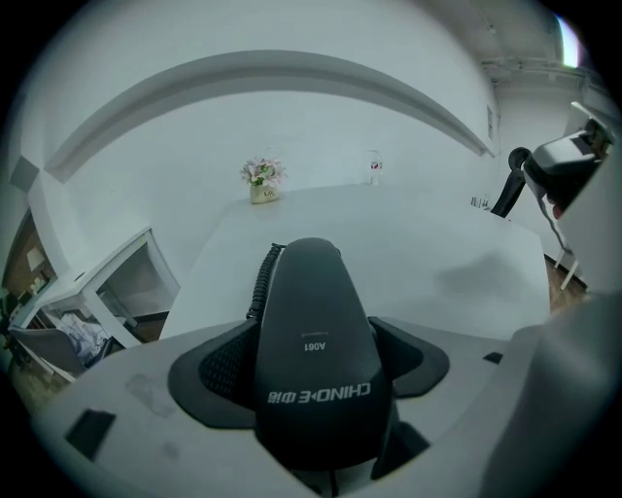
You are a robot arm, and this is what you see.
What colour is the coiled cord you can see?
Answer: The coiled cord is black.
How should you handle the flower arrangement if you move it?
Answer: Grip the pot gently, avoiding the petals.
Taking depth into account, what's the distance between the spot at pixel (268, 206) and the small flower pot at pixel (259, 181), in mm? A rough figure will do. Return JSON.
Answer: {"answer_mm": 108}
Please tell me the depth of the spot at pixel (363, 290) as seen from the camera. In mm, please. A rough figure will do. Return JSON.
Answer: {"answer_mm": 158}
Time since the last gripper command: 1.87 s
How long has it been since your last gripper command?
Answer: 1.87 seconds
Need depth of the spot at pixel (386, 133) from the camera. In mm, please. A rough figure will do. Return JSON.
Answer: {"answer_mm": 797}
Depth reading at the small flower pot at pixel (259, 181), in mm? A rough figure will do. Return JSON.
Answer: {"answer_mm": 513}
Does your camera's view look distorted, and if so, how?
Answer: Yes, strong fisheye distortion with dark corners.
